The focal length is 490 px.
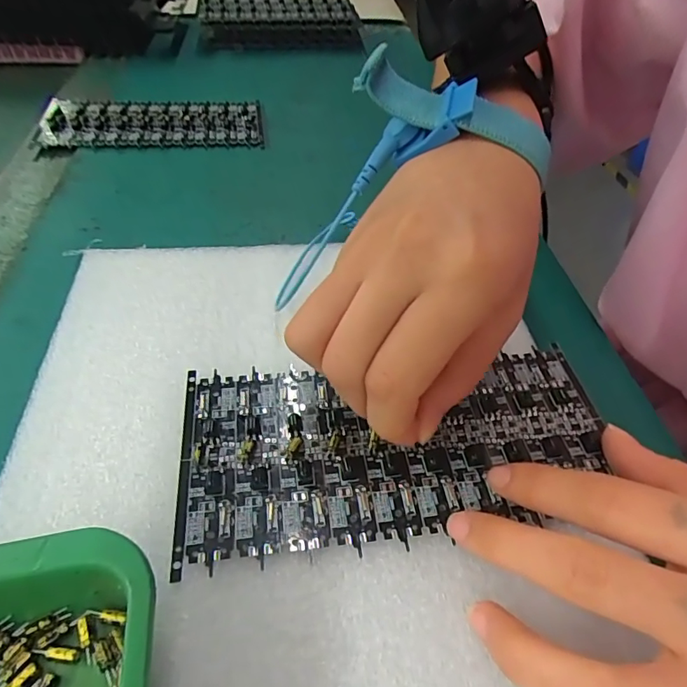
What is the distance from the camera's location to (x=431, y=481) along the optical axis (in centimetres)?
17.8

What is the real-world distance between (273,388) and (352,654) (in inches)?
3.87

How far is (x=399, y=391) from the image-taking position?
14.9 centimetres

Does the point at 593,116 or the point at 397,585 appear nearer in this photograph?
the point at 397,585

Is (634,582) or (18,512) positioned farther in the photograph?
(18,512)

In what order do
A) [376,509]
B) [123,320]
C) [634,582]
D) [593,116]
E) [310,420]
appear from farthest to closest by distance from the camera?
1. [593,116]
2. [123,320]
3. [310,420]
4. [376,509]
5. [634,582]

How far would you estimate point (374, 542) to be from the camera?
0.534 ft

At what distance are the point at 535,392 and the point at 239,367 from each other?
12.7 centimetres

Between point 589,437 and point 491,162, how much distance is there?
0.368 feet

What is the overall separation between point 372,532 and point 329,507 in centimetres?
1.7

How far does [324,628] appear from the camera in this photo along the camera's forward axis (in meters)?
0.146

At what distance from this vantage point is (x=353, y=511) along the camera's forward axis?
6.66 inches

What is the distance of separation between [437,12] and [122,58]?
42.2 centimetres

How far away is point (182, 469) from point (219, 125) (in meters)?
0.299

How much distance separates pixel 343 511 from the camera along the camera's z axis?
169 mm

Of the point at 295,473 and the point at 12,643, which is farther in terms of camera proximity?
the point at 295,473

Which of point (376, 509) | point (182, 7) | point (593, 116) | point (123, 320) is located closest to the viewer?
point (376, 509)

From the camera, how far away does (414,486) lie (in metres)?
0.177

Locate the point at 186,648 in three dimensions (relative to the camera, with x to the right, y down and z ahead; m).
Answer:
(-0.045, 0.087, 0.140)

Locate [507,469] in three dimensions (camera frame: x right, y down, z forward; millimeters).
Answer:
(57, 44, 171)

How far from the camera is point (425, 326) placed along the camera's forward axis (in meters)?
0.144

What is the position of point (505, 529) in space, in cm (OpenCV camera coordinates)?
(4.8, 5.5, 14.4)

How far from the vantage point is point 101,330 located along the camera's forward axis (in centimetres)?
22.2
